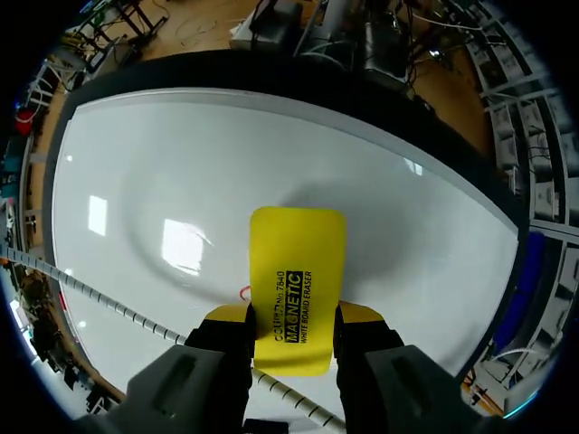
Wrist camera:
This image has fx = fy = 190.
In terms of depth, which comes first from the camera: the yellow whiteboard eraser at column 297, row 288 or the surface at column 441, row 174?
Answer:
the yellow whiteboard eraser at column 297, row 288
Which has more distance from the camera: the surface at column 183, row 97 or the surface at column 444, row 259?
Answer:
the surface at column 444, row 259
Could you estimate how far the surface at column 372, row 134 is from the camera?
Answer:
about 14.1 cm
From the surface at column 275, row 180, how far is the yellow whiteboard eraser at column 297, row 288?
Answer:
about 8.3 cm
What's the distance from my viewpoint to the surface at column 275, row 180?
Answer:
about 13.9 cm
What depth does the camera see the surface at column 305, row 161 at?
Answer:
about 13.9 cm
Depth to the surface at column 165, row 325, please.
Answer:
about 14.3 cm
